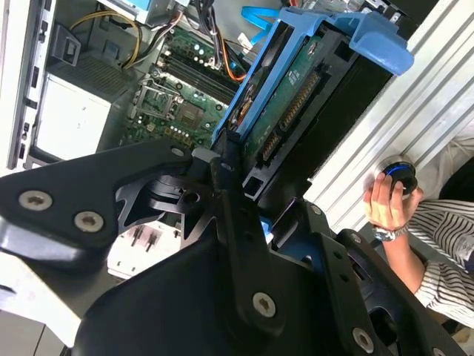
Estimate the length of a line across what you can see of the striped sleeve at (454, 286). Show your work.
Real span ~ 11.6 cm
Edge pixels: (442, 313), (461, 272)
Span in the image = sqrt((461 - 442)**2 + (313 - 272)**2) = 45 px
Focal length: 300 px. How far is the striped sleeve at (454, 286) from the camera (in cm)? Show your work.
Distance = focal length * real span / span in the image = 300 * 11.6 / 45 = 77.3 cm
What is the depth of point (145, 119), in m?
0.52
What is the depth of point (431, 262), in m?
0.76
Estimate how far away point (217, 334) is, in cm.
6.1
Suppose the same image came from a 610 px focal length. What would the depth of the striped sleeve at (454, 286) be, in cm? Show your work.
Distance = focal length * real span / span in the image = 610 * 11.6 / 45 = 157.2 cm
